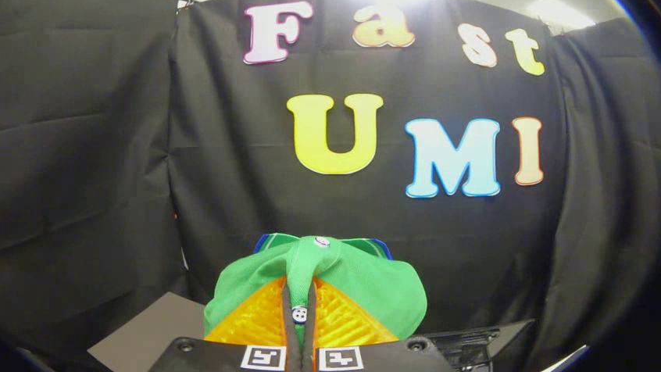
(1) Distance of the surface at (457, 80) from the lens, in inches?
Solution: Estimated at 30 inches.
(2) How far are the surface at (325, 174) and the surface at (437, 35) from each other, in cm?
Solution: They're about 76 centimetres apart.
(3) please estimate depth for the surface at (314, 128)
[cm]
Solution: Approximately 85 centimetres.
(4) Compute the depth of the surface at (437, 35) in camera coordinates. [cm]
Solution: 75 centimetres from the camera.
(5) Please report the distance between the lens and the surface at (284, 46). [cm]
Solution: Looks like 79 centimetres.
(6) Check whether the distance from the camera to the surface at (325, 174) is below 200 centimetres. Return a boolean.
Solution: True
